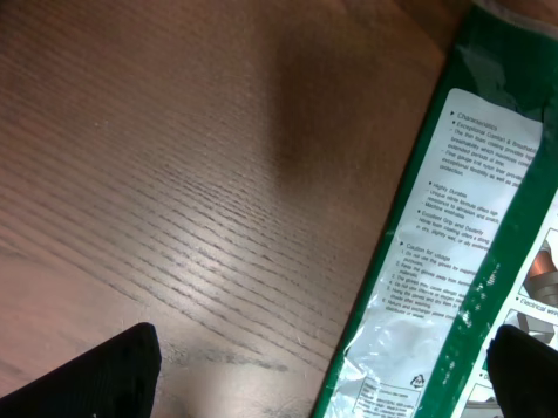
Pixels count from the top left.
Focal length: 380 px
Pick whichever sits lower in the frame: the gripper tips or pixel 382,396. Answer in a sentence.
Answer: Pixel 382,396 is lower in the frame.
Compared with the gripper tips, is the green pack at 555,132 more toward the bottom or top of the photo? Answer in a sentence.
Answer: The green pack at 555,132 is closer to the top edge than the gripper tips.
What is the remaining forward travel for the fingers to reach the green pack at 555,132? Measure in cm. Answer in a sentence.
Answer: For the fingertips to be even with the green pack at 555,132, the arm must advance 11.6 centimetres.
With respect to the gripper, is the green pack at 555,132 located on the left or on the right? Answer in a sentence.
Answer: The lateral correction needed for the green pack at 555,132 is to the right.
